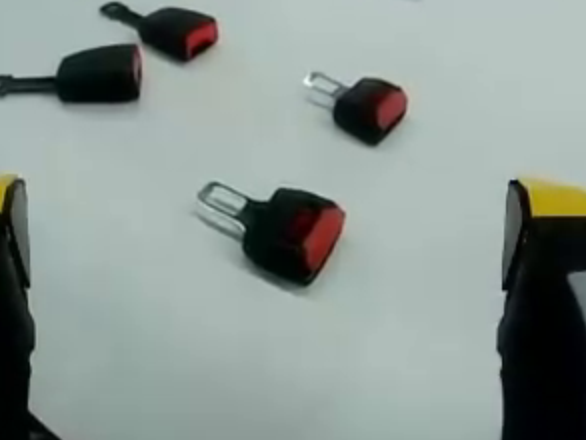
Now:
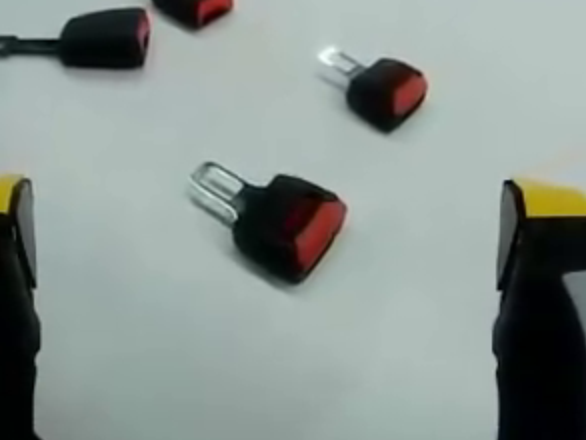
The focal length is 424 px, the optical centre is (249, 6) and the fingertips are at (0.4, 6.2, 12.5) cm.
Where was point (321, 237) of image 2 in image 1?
[324, 241]
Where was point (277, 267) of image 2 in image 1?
[285, 271]
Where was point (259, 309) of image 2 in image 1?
[266, 312]
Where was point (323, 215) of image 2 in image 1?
[324, 221]
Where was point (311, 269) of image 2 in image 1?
[317, 271]
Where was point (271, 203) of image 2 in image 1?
[275, 214]
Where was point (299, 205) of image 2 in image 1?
[301, 213]
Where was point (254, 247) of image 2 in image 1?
[263, 254]
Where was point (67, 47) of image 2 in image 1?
[63, 83]
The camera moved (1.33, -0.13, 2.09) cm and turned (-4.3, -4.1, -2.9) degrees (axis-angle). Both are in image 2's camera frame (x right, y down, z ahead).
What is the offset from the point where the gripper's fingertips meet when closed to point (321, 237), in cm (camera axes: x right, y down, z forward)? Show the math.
Same point in image 1: (324, 241)
Lens distortion: too large to triangulate
Depth by eye: about 18.9 cm
Right of the camera: about 3.6 cm
Down from the camera: about 11.7 cm
Offset = (right, down, depth) - fingertips = (3.6, 11.7, 18.9) - (0.4, 6.2, 12.5) = (3.2, 5.5, 6.4) cm
Would closing now pinch that exact spot? no
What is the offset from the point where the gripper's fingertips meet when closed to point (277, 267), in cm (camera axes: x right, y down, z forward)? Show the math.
Same point in image 1: (285, 271)
Lens distortion: too large to triangulate
Depth by eye: about 18.8 cm
Right of the camera: about 1.4 cm
Down from the camera: about 13.4 cm
Offset = (right, down, depth) - fingertips = (1.4, 13.4, 18.8) - (0.4, 6.2, 12.5) = (1.0, 7.2, 6.3) cm
Would closing now pinch that exact spot? no
